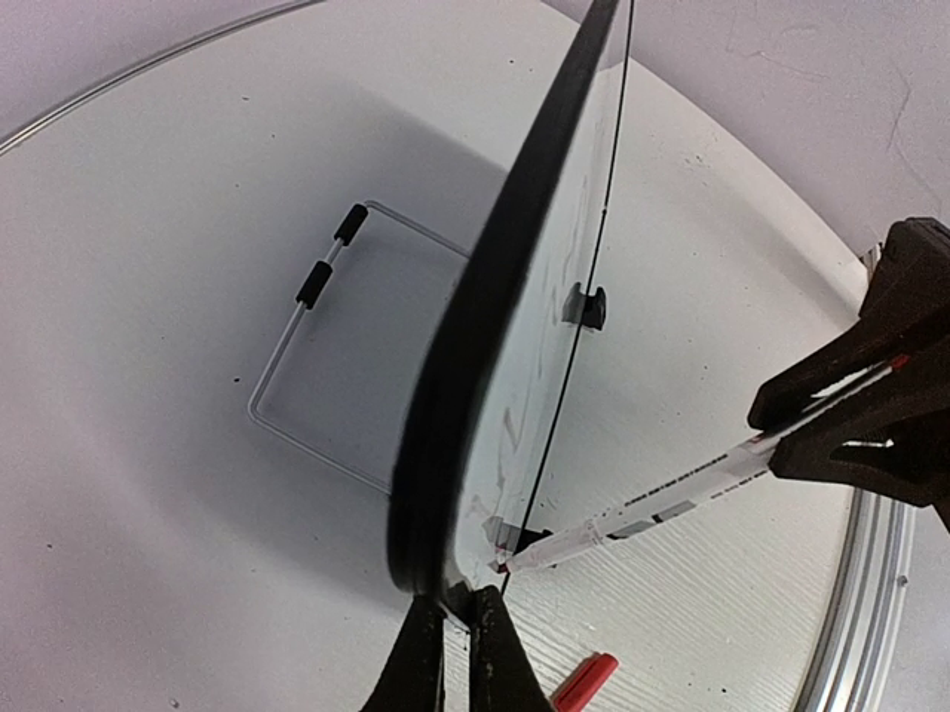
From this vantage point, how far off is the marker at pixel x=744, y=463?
11.4cm

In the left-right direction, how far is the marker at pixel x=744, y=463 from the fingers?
right by 7.2cm

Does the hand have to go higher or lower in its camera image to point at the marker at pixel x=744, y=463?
up

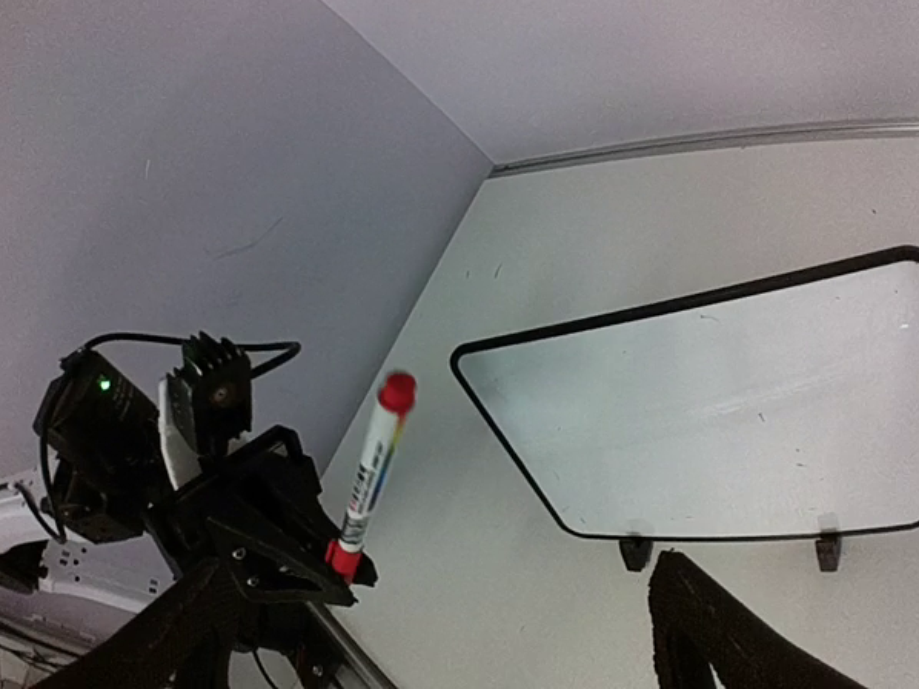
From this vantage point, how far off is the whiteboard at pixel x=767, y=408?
24.7cm

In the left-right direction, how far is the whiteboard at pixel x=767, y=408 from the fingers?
right by 17.2cm

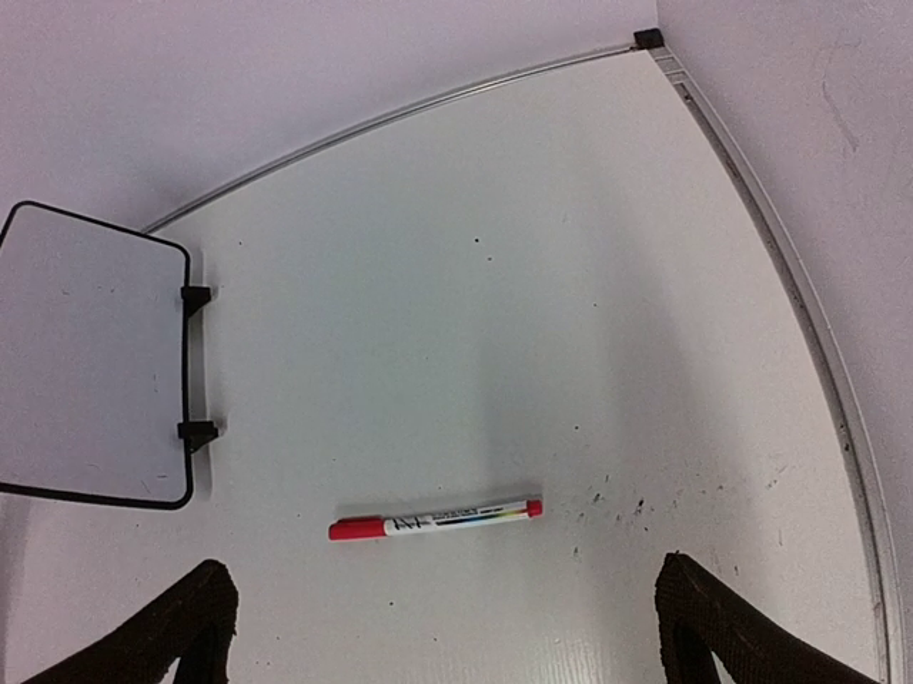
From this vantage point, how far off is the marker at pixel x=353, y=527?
30.5cm

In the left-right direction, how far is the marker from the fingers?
left by 6.4cm

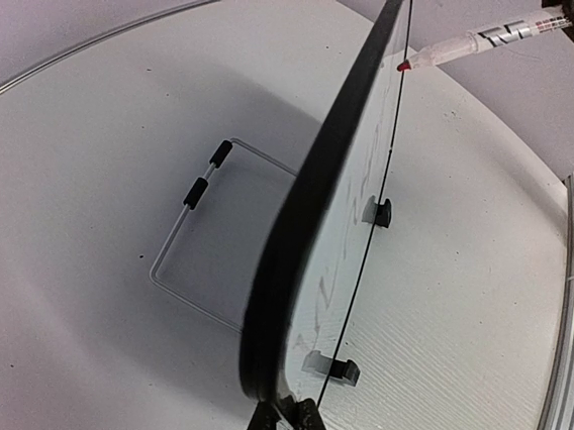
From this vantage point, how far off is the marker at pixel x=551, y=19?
9.9cm

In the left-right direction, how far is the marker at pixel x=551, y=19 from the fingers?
right by 11.5cm

